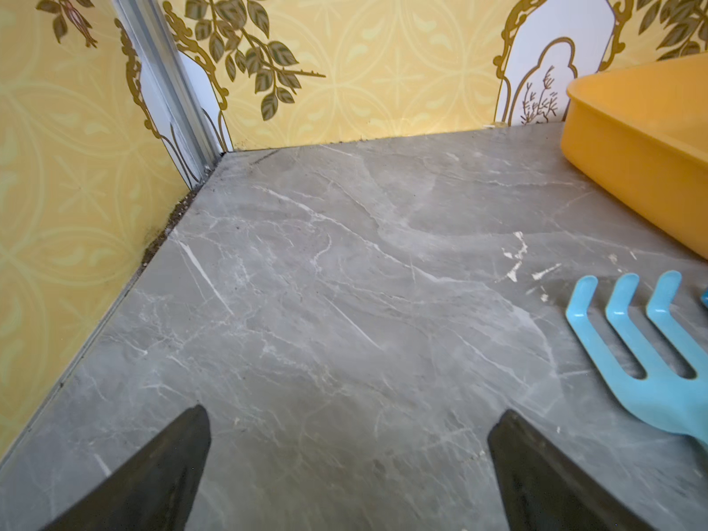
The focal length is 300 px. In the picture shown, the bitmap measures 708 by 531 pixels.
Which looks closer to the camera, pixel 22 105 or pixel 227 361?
pixel 227 361

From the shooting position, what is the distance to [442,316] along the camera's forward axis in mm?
228

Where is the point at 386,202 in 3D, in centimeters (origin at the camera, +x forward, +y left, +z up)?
(33.0, -3.5, 6.7)

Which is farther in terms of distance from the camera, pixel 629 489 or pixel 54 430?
pixel 54 430

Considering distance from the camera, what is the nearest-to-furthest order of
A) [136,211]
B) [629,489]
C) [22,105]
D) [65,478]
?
[629,489]
[65,478]
[22,105]
[136,211]

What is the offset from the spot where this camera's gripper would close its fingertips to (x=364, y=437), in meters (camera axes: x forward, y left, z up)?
(0.081, -0.009, -0.047)

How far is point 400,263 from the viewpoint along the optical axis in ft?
0.878

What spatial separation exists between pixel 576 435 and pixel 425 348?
3.55 inches

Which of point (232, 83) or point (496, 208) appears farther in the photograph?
point (232, 83)

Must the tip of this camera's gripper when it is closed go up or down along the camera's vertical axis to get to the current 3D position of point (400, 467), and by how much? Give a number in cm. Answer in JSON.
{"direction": "down", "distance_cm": 5.6}

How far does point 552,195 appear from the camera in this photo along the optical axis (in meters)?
0.312

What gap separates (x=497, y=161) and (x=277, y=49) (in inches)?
12.77

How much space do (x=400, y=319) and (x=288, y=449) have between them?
11.0 cm

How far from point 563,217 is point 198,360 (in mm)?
341

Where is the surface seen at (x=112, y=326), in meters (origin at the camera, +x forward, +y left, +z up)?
(0.249, 0.208, -0.049)

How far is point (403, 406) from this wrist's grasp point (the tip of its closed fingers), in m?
0.103

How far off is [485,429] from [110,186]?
1.412ft

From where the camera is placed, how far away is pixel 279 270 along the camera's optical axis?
0.275 metres

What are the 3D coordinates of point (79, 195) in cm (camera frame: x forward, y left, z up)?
(30.1, 28.9, 6.9)

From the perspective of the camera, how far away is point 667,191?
0.785 ft

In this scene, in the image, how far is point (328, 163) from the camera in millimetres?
403

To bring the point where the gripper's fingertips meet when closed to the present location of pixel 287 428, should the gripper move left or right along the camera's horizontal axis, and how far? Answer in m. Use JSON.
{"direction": "left", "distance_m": 0.038}

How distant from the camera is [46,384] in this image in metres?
0.259

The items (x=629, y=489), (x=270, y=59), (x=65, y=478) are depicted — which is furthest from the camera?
(x=270, y=59)

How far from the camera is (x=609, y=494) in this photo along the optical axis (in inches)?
2.59

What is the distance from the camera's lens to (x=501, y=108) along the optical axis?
44.2 cm

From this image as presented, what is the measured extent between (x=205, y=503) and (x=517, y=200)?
0.346 meters
